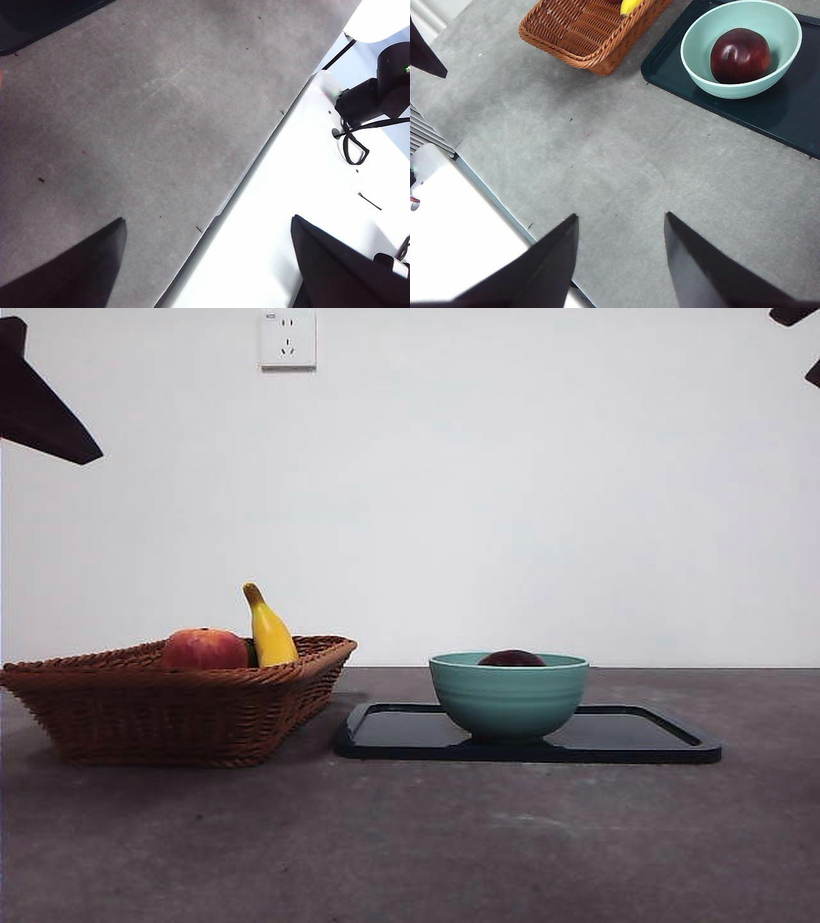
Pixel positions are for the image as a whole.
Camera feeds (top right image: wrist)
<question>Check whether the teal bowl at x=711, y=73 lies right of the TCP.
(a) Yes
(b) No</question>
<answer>(a)</answer>
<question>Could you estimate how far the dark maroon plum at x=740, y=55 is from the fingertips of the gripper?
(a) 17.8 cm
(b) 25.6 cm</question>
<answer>(b)</answer>
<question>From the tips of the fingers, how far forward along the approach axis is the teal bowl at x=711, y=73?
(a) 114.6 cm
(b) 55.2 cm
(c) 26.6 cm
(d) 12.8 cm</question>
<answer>(c)</answer>
